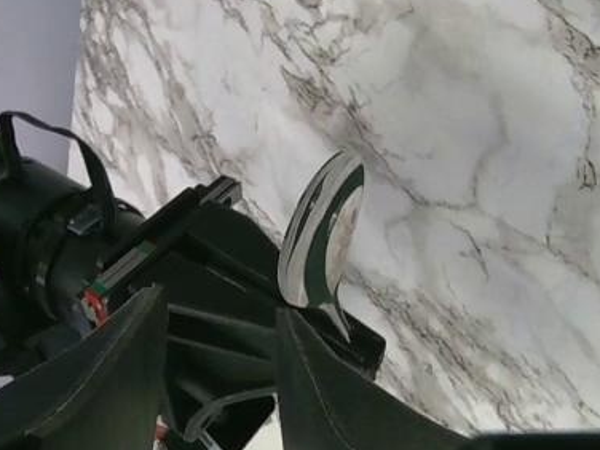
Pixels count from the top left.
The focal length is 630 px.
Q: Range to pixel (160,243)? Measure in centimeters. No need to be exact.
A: From the lens, pixel (160,243) is about 22 cm away.
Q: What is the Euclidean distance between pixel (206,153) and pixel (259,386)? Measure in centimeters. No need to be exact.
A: The estimated distance from pixel (259,386) to pixel (206,153) is 31 cm.
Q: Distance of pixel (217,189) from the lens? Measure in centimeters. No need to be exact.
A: The camera is separated from pixel (217,189) by 24 cm.
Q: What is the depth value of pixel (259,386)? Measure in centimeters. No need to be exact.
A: Looking through the camera, pixel (259,386) is about 22 cm away.
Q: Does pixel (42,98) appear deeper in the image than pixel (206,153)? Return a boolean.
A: true
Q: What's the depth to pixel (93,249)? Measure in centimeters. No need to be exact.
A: Pixel (93,249) sits 24 cm from the camera.
